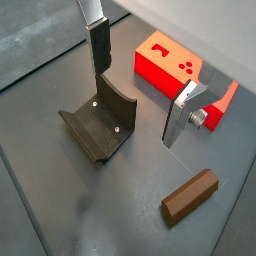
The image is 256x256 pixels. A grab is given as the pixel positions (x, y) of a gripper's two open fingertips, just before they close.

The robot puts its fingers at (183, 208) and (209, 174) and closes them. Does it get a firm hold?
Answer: No

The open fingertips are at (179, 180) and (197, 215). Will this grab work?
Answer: Yes

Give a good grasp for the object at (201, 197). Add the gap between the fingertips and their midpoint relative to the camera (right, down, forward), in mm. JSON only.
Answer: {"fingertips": [[179, 179], [199, 216]], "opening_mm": 55, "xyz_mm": [112, 92, 274]}

